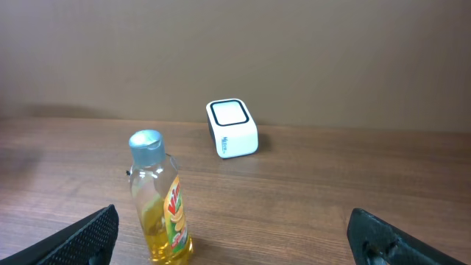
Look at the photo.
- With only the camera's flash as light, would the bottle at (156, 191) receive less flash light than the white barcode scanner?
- no
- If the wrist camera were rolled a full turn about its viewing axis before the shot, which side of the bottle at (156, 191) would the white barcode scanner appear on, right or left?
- right
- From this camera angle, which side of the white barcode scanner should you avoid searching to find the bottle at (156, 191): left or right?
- right
